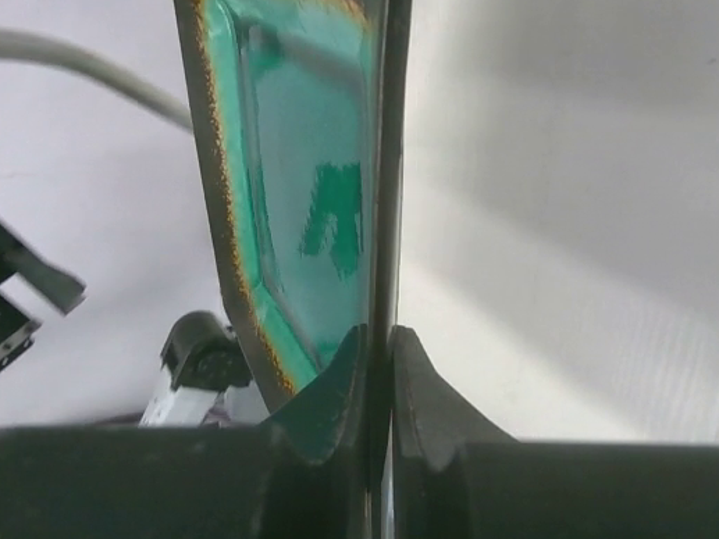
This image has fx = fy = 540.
### Is it the case that the spot at (611, 36) is closer to the camera than the spot at (408, 220)? Yes or no?
yes

### Is it the case that the spot at (469, 425) is closer to the camera than the spot at (237, 382)? Yes or no?
yes

### Is it the case that the spot at (402, 421) is closer to the camera than the spot at (223, 145)? Yes or no?
yes

### In this picture, how far from the camera is the spot at (601, 161)? Tell me briefly.
The spot at (601, 161) is at a depth of 29.2 centimeters.

